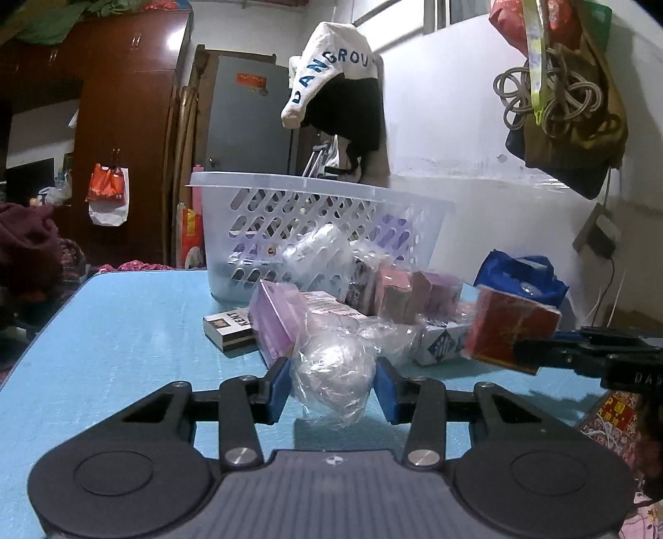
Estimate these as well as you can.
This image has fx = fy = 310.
Estimate how far the carton located at <228, 328> lies from the blue table located at <124, 332> in the physical scene.
about 9.4 cm
Which is the far one, the carton located at <228, 328> or the white basket located at <298, 224>?
the white basket
Which is at a greater distance from the camera, the red box located at <508, 328> or the boxes located at <394, 294>?
the boxes
